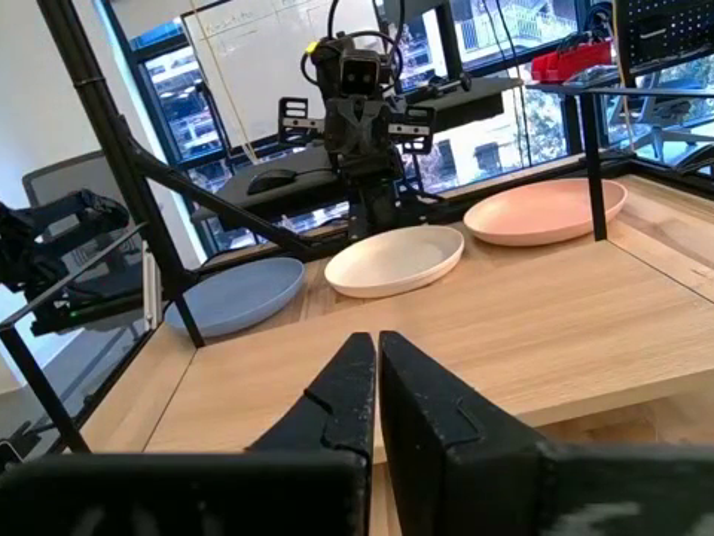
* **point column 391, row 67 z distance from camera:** 59.2 cm
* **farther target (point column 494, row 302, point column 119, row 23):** point column 119, row 23
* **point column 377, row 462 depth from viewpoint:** 30.2 cm
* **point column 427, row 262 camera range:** 62.1 cm
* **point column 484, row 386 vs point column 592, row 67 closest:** point column 484, row 386
